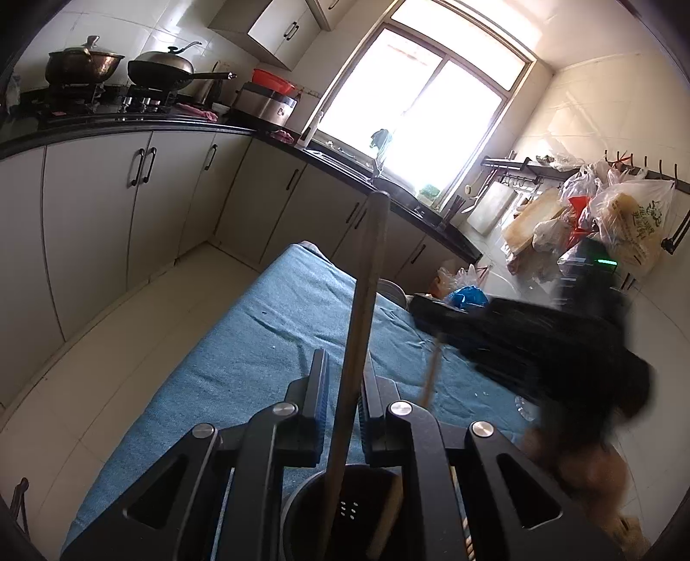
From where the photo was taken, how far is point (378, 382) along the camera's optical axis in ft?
0.311

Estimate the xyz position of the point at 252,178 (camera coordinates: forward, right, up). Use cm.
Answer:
(132.0, -49.7, 61.3)

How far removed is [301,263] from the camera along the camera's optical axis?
0.442 metres

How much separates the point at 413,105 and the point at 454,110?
0.316 m

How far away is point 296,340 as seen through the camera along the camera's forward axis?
0.977 feet

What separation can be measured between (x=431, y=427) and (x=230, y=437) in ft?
0.202

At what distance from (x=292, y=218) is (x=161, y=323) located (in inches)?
34.18

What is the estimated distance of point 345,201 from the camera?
1326 mm

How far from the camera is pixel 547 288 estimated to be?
2.559 feet

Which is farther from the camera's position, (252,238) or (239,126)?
(252,238)

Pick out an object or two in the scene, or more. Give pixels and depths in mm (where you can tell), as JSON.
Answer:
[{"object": "blue cloth-covered counter", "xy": [241, 345], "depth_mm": 247}, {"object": "dark round utensil holder", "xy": [345, 513]}]

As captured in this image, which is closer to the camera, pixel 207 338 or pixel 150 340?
pixel 207 338

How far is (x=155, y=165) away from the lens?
2.176 feet

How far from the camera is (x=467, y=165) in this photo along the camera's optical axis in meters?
1.625

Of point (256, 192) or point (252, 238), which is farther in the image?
point (252, 238)

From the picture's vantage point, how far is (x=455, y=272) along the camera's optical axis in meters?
1.403

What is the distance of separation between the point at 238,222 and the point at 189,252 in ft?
1.135

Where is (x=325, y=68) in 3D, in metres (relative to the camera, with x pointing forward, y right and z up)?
(1.404, -0.123, 1.570)
